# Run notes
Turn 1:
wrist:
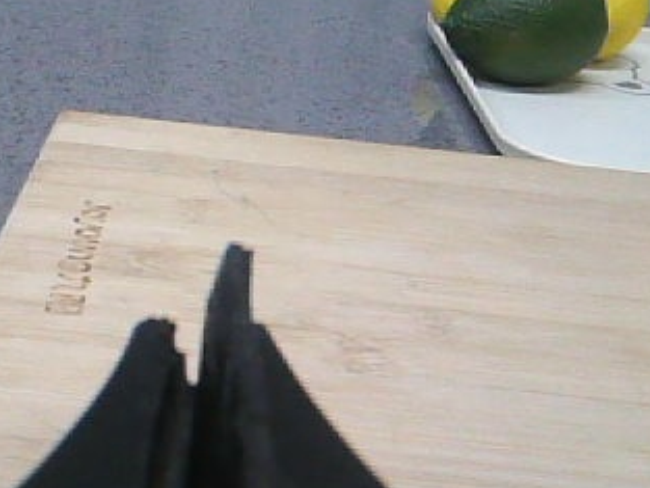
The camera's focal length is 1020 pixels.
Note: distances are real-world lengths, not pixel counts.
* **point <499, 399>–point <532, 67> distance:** 12.3 inches
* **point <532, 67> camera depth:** 21.2 inches
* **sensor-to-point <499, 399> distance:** 10.3 inches
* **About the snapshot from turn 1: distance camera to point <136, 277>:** 11.2 inches
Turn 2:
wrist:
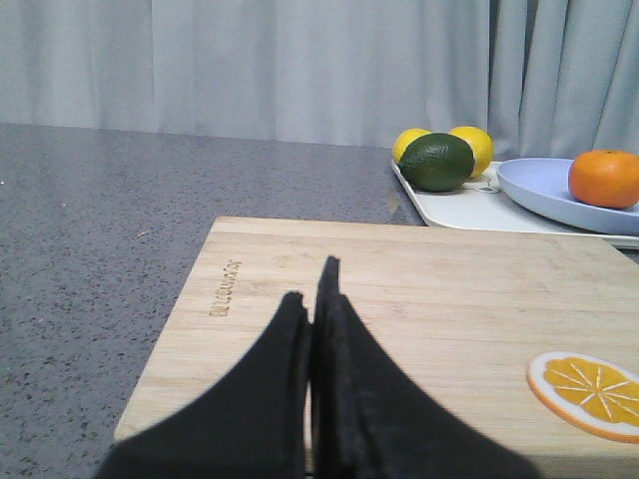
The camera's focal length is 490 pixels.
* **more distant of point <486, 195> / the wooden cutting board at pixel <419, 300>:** point <486, 195>
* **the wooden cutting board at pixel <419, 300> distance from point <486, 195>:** 12.2 inches
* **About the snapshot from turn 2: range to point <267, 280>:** 12.1 inches
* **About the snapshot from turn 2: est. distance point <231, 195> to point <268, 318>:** 10.2 inches
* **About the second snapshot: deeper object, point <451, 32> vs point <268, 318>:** point <451, 32>
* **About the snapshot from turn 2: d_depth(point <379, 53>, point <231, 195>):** 8.7 inches
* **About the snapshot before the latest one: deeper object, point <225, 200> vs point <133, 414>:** point <225, 200>
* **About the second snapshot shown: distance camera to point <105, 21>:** 27.4 inches
